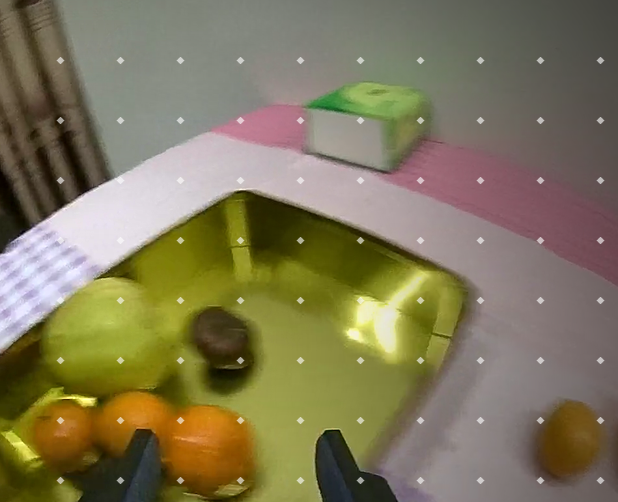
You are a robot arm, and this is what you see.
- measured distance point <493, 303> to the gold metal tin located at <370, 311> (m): 0.090
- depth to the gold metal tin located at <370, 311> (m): 0.246
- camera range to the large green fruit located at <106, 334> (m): 0.159
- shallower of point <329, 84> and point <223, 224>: point <223, 224>
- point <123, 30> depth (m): 0.698
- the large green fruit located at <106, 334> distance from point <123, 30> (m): 0.800
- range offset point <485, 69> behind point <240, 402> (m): 0.199
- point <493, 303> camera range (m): 0.255
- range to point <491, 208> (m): 0.355
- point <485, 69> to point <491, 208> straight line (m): 0.172
